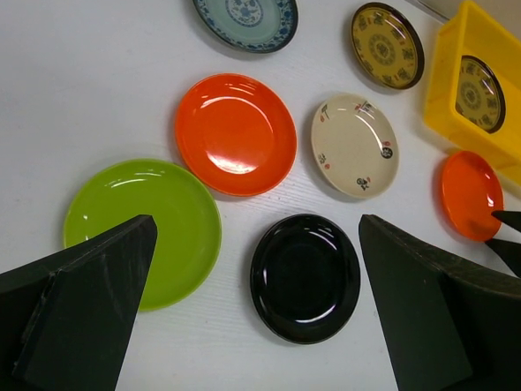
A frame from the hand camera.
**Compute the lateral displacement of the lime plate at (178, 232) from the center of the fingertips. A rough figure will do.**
About 9cm to the left.

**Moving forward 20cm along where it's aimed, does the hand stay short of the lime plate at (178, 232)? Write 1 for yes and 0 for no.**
0

